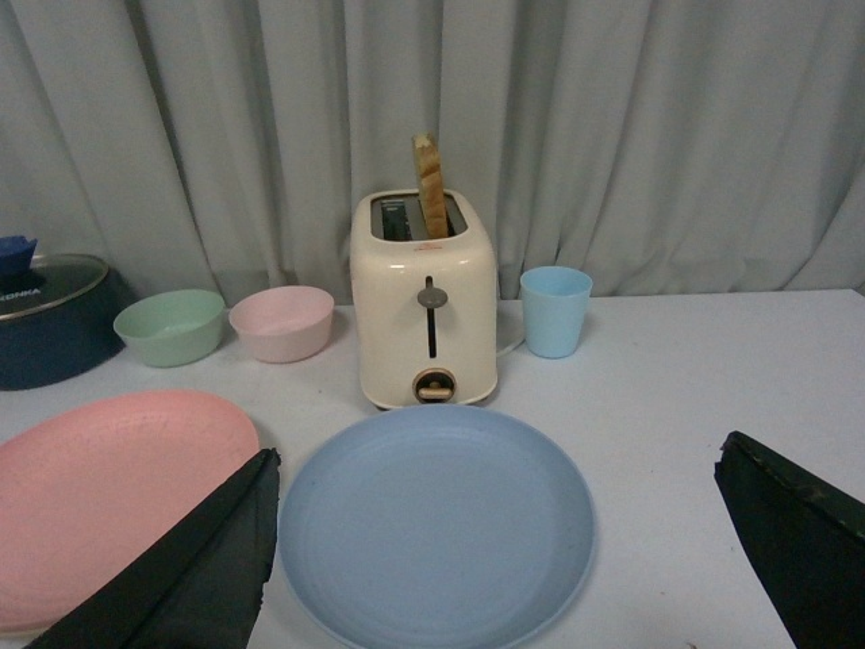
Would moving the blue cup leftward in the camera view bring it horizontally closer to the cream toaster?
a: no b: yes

b

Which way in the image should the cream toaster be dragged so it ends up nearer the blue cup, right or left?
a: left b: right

b

